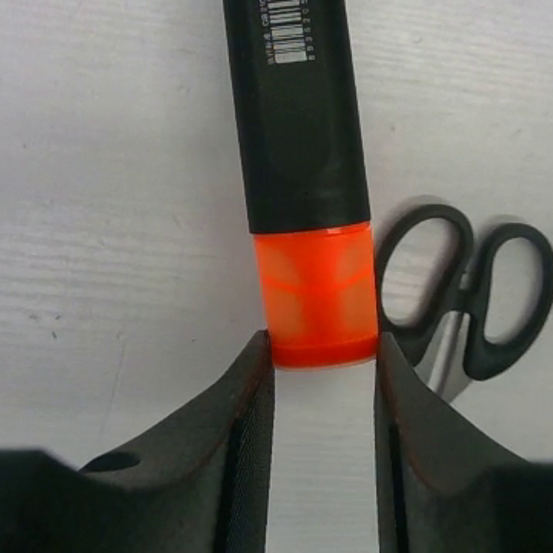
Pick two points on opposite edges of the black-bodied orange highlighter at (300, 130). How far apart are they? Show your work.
Real span ≈ 2.6 cm
Edge pixels: (238, 138), (358, 124)
Apparent span = √((358 - 238)² + (138 - 124)²) = 121 px
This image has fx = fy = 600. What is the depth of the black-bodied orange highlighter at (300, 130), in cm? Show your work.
Depth = focal length · real span / apparent span = 600 · 2.6 / 121 = 12.9 cm
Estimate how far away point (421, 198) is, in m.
0.178
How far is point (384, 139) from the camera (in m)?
0.172
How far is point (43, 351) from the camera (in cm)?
16.9
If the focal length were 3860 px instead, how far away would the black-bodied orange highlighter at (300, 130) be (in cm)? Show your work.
Depth = focal length · real span / apparent span = 3860 · 2.6 / 121 = 82.9 cm
